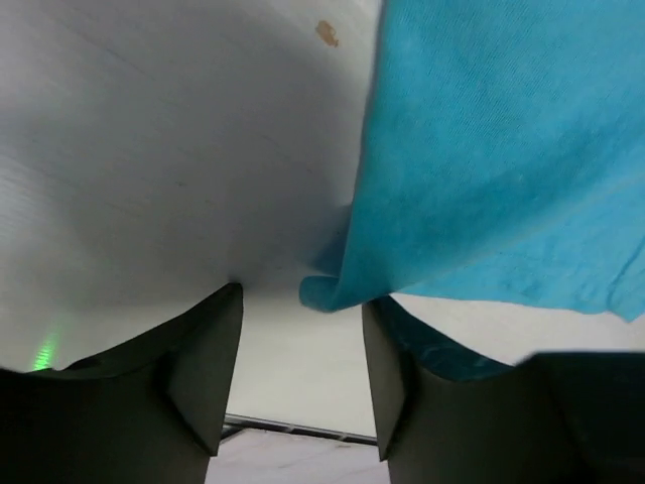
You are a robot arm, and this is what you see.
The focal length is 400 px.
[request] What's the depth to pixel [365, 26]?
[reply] 8.1 cm.
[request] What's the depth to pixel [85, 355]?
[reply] 17.2 cm.
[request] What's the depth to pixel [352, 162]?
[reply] 10.7 cm.
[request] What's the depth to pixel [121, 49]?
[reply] 8.0 cm.
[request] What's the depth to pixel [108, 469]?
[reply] 6.0 cm.
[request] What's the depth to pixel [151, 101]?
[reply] 8.9 cm.
